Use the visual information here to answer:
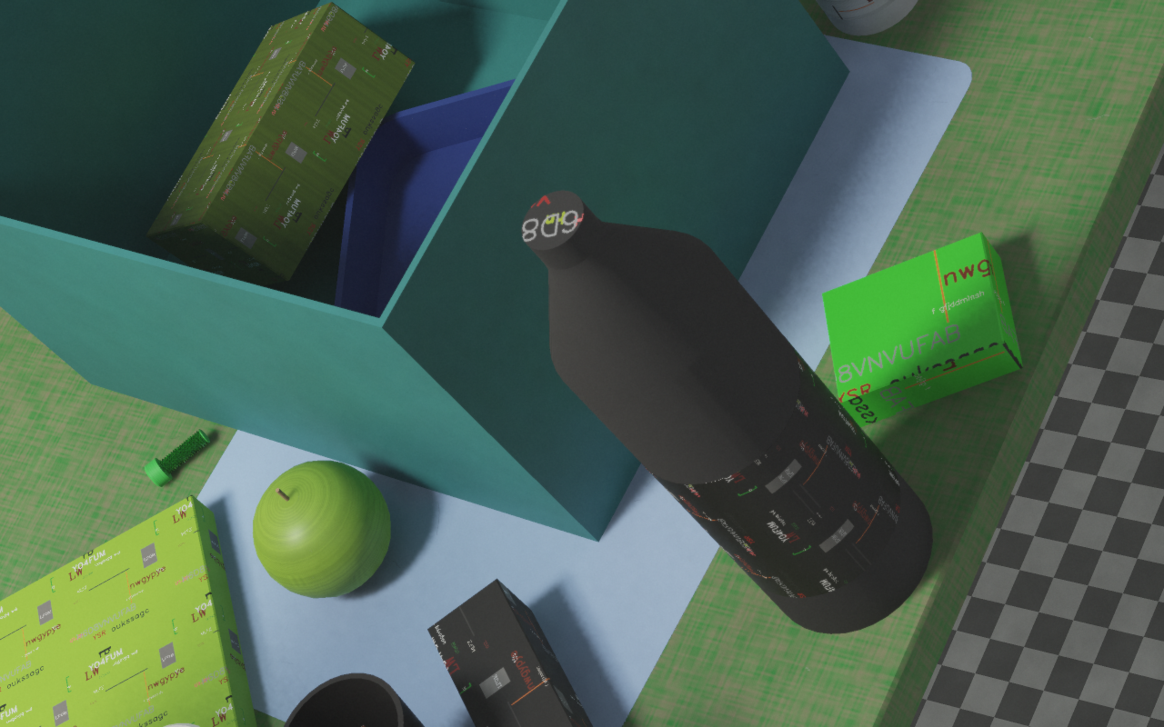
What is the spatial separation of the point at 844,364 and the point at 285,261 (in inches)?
14.17

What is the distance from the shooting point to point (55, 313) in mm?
1820

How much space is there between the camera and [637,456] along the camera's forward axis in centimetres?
147.4

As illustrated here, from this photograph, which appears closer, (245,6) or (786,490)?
(786,490)

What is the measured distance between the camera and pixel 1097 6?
67.36 inches

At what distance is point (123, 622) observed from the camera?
1788 mm

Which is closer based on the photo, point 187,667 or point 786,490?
point 786,490

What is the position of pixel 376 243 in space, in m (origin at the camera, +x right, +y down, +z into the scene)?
(-0.118, -0.069, 1.861)

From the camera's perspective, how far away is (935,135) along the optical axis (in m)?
1.719

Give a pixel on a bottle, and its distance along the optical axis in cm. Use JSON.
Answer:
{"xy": [727, 417], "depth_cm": 143.7}

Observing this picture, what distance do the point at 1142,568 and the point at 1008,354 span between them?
1.040 m

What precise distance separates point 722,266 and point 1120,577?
1253 mm

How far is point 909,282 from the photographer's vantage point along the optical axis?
1.641m

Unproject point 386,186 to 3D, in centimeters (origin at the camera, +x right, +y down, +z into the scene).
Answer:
(-11.4, -10.3, 188.5)

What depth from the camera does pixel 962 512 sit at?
1.586m

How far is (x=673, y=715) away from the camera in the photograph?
1607 millimetres

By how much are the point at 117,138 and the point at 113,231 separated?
2.19 inches

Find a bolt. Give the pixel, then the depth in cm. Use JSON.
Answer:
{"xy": [175, 459], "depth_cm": 185.5}

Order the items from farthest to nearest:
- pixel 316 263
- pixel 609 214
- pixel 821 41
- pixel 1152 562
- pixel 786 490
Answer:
1. pixel 1152 562
2. pixel 316 263
3. pixel 821 41
4. pixel 609 214
5. pixel 786 490
